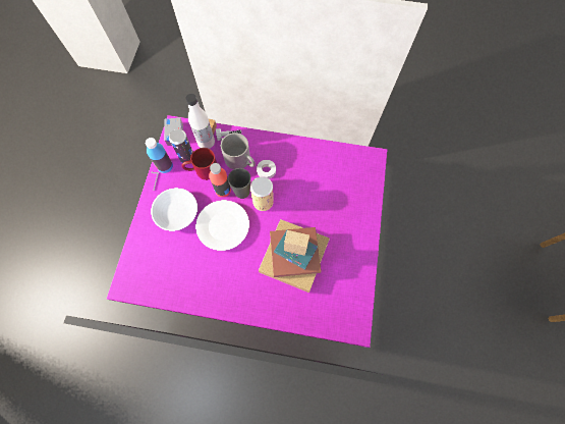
Prompt: Find the real distance, not the image one, between the point at 245,158 and the bottle located at 159,156. Report lengths in inches. Just the number.
Response: 10.6

Prompt: Find the real distance, not the image one, between the can located at 180,145 and the mug located at 201,161. Report lengths in inches. Just the number.
Response: 4.7

Prompt: Find the real distance, not the image one, between the point at 285,277 and the point at 223,116. Report lengths in inches. Just the number.
Response: 39.9

